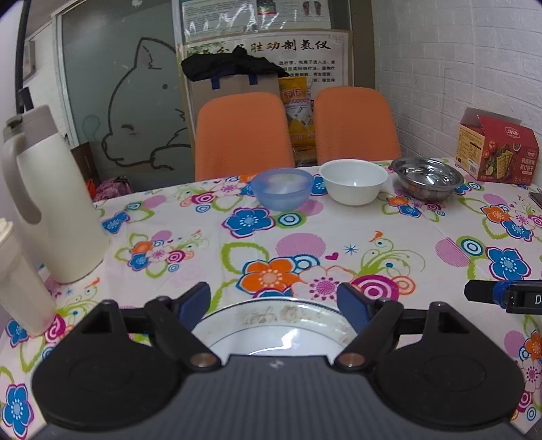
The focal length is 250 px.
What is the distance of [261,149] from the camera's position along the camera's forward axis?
34.45 inches

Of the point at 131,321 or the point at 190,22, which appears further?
the point at 190,22

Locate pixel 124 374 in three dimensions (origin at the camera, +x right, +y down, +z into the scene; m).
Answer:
(-0.040, 0.038, 0.047)

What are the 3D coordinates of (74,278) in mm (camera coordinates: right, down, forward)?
(-304, 79, 276)

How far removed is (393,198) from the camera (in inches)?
15.78

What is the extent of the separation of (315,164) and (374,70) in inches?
27.68

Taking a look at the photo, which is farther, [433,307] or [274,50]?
[274,50]

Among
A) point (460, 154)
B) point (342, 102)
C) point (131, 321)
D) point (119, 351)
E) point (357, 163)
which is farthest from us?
point (342, 102)

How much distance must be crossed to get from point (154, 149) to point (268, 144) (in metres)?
0.87

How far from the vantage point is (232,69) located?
3.183 feet

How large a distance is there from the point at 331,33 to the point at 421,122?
68.2 cm

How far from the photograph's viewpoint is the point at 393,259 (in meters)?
0.28

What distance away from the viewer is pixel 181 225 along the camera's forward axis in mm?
382

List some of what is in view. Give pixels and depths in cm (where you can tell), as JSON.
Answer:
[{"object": "white bowl", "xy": [353, 181]}, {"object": "smaller cup", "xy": [17, 288]}, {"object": "box", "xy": [495, 148]}, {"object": "jug", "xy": [51, 199]}, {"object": "cloth", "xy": [389, 222], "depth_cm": 34.6}, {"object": "blue bowl", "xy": [282, 189]}]

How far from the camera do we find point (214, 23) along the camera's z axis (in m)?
0.96

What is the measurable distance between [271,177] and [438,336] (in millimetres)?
379

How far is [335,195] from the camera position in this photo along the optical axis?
0.38m

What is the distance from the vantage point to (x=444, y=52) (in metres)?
0.62
